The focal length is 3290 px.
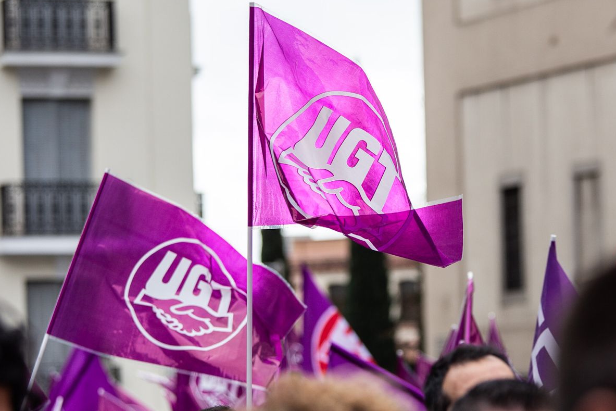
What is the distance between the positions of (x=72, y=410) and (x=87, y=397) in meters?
0.23

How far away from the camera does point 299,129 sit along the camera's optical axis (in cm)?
1425

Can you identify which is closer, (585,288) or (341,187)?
(585,288)

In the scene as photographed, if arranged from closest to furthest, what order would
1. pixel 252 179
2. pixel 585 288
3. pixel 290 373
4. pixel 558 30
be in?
pixel 585 288, pixel 290 373, pixel 252 179, pixel 558 30

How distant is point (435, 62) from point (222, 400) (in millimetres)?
32675

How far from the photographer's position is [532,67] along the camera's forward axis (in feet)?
178

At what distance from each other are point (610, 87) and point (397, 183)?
37329mm

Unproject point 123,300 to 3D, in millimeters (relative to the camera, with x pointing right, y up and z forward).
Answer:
(-831, -428, 14794)

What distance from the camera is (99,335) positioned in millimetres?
14623

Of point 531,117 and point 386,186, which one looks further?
point 531,117

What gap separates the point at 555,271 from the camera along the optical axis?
1696cm

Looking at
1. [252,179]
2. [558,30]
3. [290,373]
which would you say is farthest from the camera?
[558,30]

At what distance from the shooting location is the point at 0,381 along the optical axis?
555 cm

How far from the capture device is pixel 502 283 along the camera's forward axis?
56.4 meters

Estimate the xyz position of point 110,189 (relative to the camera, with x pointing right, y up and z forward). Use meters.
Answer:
(-0.89, 0.07, 14.92)

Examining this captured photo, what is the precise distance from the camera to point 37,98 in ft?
189

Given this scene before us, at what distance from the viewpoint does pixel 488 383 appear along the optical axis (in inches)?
351

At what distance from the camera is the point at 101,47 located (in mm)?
58265

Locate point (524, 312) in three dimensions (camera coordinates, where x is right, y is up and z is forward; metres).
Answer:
(3.62, -1.80, 55.04)

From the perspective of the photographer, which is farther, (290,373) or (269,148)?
(269,148)

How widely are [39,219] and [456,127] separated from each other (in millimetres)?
7460

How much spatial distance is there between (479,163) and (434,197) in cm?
374

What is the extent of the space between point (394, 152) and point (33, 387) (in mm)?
6443
